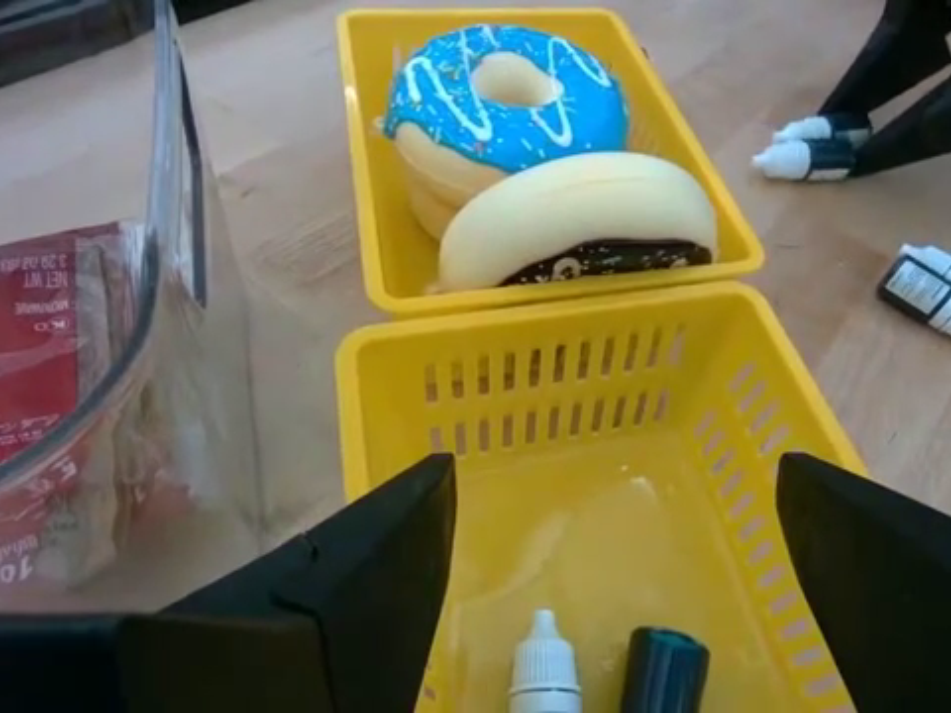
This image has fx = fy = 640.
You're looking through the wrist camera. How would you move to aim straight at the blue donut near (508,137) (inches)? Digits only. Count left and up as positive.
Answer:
[+1.0, +2.1]
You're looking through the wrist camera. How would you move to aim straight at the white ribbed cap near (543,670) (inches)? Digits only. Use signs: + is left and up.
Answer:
[+0.5, -2.5]
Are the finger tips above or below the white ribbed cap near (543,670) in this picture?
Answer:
above
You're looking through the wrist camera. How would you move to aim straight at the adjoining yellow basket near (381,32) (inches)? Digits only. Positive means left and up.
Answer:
[+3.0, +3.6]
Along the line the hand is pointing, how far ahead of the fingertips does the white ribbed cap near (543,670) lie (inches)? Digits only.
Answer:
0.8
